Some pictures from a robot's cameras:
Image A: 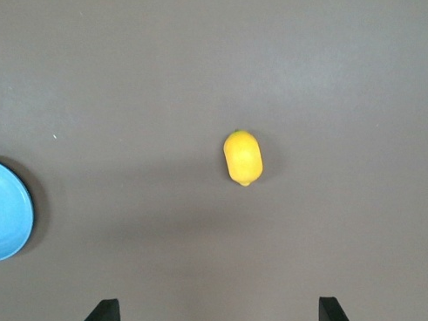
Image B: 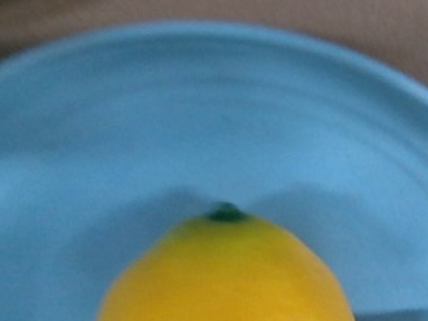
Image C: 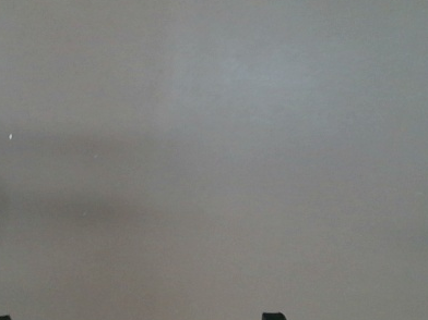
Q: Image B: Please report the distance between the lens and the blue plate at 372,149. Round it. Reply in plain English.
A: The blue plate at 372,149 appears at a camera distance of 15 cm.
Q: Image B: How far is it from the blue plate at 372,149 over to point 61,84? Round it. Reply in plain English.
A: A string stretched from the blue plate at 372,149 to point 61,84 would measure 8 cm.
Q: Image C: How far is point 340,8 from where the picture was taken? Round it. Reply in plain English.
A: Judging by eye, point 340,8 is 56 cm from the camera.
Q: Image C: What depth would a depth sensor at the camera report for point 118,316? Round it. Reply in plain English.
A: The z-distance from the camera to point 118,316 is 59 cm.
